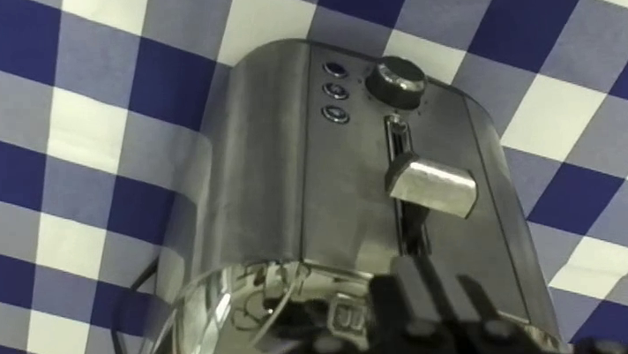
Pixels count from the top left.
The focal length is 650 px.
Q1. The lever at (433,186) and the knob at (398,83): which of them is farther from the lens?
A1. Probably the knob.

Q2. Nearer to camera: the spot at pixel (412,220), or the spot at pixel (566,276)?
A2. It looks like the spot at pixel (412,220) is nearer.

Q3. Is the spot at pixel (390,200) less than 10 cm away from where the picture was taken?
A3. No.

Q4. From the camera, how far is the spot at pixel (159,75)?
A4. Somewhere near 33.6 cm.

